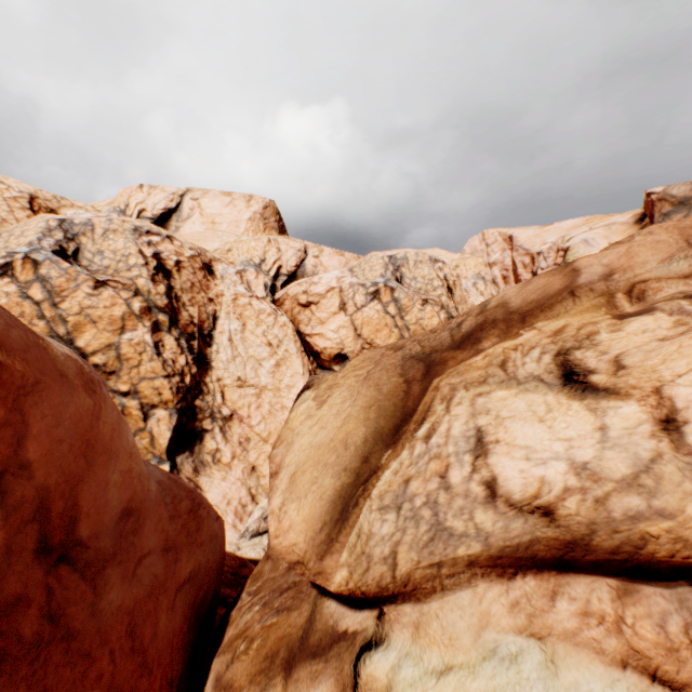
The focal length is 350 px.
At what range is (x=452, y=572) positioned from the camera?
13.7ft

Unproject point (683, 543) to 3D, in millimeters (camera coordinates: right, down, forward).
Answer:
(2729, 1594, 2795)

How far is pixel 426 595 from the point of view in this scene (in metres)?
4.39

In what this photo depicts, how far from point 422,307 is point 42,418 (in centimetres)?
3465

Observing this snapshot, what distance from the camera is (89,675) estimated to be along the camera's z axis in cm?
404

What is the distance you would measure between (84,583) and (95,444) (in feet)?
5.89

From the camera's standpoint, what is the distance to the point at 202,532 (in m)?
8.22

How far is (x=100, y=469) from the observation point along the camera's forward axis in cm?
525

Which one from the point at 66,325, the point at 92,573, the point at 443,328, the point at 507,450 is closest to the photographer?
the point at 507,450

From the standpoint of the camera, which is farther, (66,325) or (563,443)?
(66,325)

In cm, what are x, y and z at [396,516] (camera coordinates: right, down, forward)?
(62, 211, 430)

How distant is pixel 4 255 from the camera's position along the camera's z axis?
2059cm

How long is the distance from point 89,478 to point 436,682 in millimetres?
5183

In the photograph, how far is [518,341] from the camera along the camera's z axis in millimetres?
6617

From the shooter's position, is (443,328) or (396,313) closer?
(443,328)

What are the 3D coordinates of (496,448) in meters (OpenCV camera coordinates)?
(1.79, 1.21, 4.11)

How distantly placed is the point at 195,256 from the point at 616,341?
98.5 ft

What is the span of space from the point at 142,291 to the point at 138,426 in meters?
9.11

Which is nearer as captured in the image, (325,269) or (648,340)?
(648,340)

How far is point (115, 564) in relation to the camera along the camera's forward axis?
16.8 feet

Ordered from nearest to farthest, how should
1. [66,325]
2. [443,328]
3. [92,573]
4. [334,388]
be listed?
[92,573]
[334,388]
[443,328]
[66,325]

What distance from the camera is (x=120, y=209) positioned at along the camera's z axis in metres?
62.6

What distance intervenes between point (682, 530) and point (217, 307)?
30440mm
